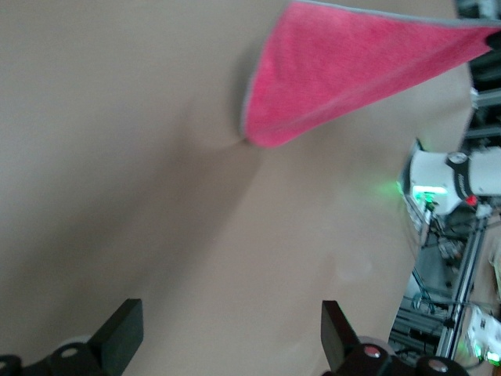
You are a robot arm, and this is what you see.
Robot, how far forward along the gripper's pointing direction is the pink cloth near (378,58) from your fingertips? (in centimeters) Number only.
22.1
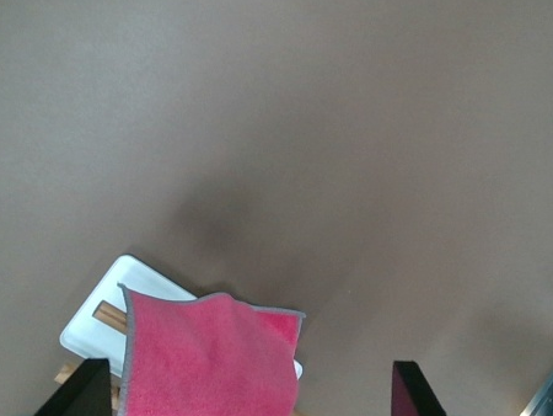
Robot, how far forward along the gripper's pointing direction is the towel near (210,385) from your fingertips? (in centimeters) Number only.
21.0
